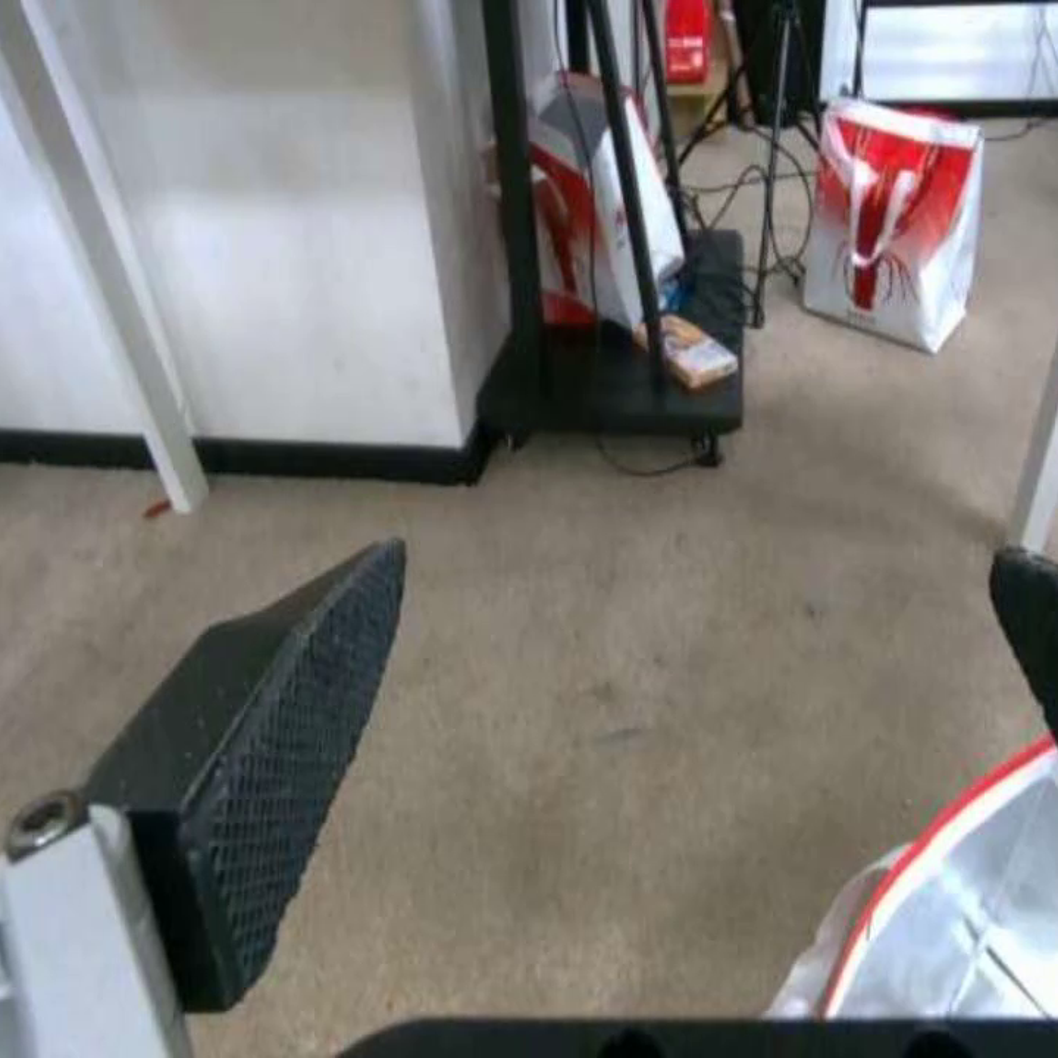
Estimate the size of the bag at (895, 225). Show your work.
Real size ≈ 30.7 cm
Endpoints: (814, 215), (976, 236)
Size in the image = √((976 − 814)² + (236 − 215)²) = 163 px
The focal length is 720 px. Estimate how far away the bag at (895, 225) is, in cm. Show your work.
Depth = focal length × real size ÷ size in the image = 720 × 30.7 ÷ 163 = 135.6 cm
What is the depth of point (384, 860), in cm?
67.6
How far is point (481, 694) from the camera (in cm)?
81.5
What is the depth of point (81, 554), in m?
1.00
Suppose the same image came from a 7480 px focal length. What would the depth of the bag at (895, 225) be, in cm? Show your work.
Depth = focal length × real size ÷ size in the image = 7480 × 30.7 ÷ 163 = 1408.8 cm
